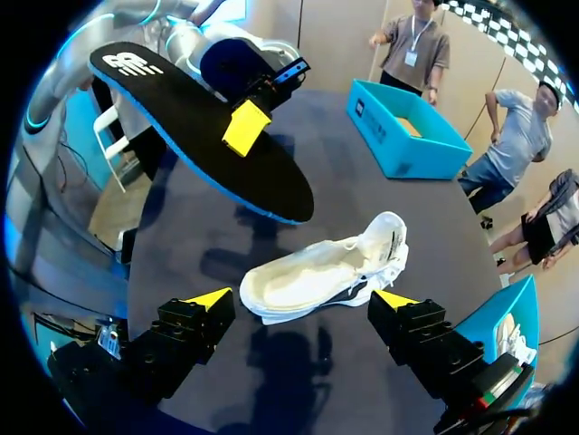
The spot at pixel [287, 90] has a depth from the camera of 6.6 in.
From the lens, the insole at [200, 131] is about 3.7 in away.
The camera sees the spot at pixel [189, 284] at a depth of 11.6 in.
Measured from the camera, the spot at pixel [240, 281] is 12.2 in away.
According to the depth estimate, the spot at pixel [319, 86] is 58.4 in from the camera.
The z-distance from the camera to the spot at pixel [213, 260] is 12.7 in.
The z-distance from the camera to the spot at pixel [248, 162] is 5.0 in.
